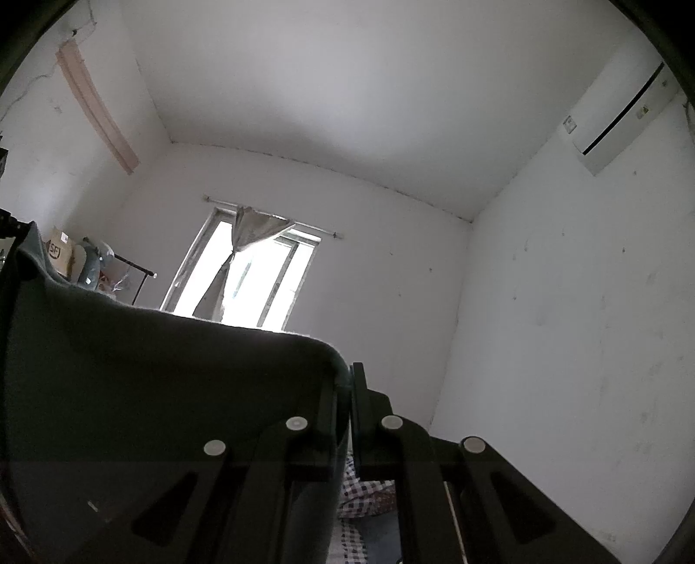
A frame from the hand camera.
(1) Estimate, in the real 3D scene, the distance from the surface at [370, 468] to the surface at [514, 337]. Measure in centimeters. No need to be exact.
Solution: Looks like 137 cm.
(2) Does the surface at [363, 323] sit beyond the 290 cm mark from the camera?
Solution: Nope
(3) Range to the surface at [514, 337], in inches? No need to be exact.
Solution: Estimated at 44 in.
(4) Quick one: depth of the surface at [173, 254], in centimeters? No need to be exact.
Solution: It's roughly 182 cm from the lens.
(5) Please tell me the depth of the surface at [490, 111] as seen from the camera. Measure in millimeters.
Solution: Around 1130 mm.
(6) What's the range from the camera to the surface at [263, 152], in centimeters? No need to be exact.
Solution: About 216 cm from the camera.
